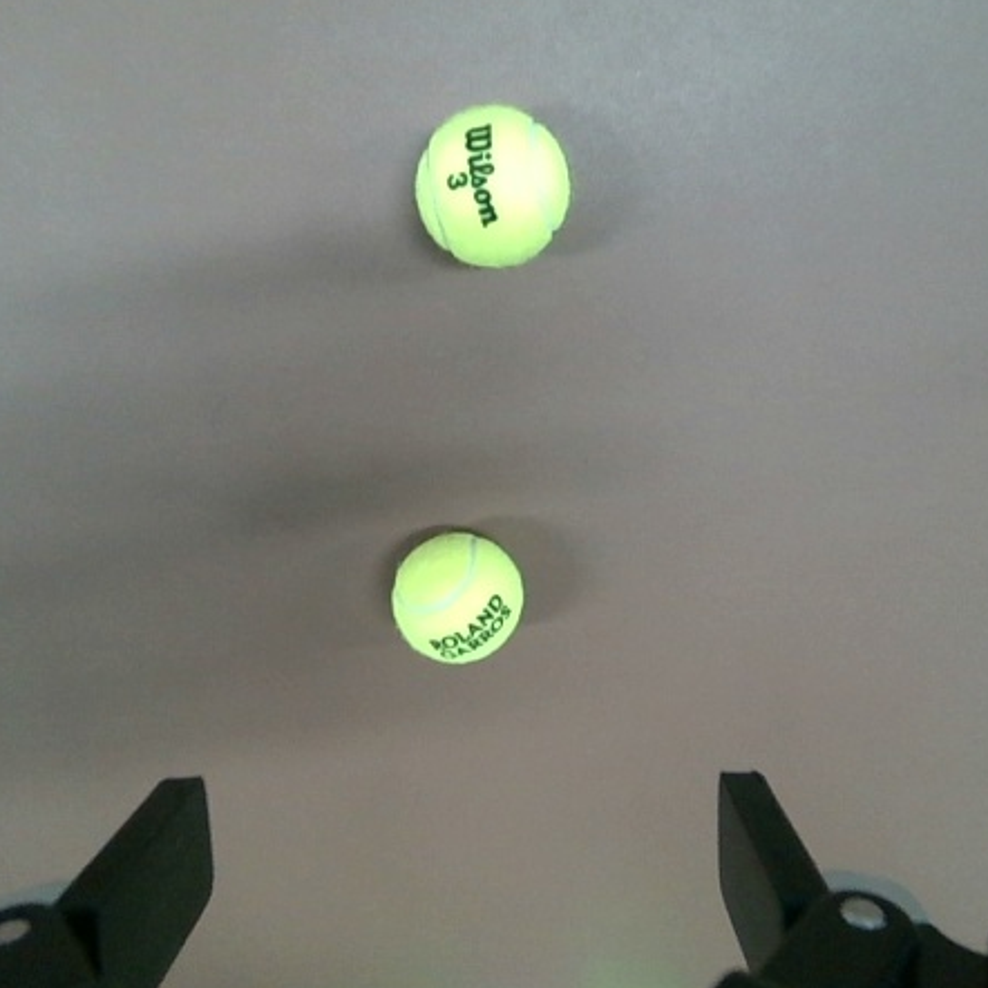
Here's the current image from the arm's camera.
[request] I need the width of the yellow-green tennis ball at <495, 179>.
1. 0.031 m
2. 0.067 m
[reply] 2
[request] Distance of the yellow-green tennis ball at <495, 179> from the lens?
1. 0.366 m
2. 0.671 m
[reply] 1
